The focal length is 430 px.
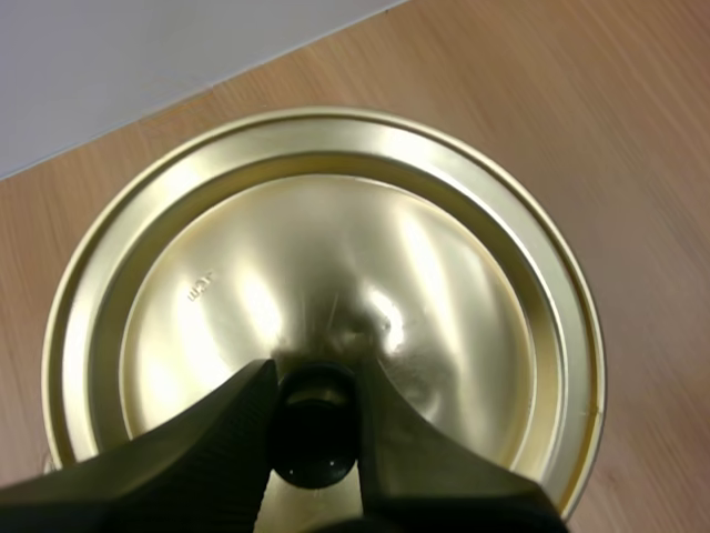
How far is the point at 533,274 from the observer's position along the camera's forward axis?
14.6cm

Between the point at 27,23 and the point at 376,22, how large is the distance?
0.264 meters

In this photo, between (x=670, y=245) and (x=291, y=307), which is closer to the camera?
(x=291, y=307)

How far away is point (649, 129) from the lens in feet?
0.896

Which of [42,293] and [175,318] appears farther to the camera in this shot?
[42,293]

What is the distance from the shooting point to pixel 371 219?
15.3 centimetres

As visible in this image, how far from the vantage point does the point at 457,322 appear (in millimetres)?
151

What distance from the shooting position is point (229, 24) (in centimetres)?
30.8

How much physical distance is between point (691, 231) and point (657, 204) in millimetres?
25

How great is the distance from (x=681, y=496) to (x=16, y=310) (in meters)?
0.406

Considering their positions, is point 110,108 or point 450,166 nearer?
point 450,166

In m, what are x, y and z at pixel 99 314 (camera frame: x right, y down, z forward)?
(-0.088, 0.016, 0.143)

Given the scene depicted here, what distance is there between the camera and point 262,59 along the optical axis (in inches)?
11.91

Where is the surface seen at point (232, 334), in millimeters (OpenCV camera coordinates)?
(-45, 24, 148)

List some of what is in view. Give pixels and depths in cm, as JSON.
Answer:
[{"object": "lid", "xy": [334, 279], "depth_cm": 15.0}]

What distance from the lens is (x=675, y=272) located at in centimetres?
25.1

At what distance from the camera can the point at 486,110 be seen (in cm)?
28.5

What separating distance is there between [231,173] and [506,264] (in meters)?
0.101
